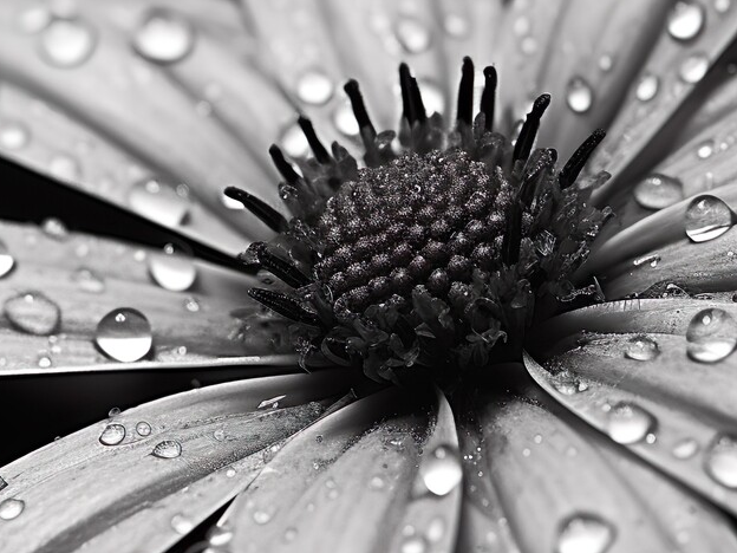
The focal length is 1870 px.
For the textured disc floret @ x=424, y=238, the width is 15 millimetres.
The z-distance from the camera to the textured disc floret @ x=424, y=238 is 77 millimetres.
